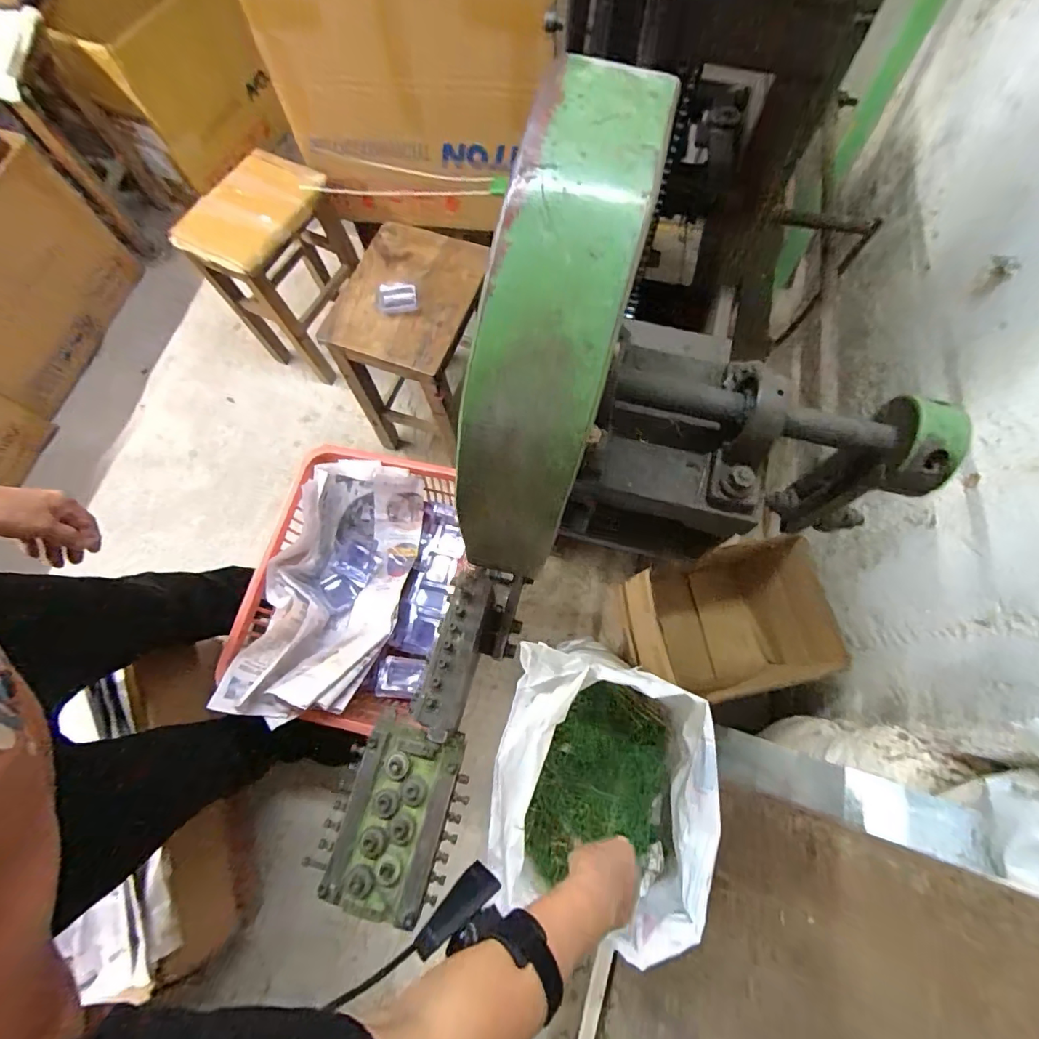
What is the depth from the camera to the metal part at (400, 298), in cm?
94.3
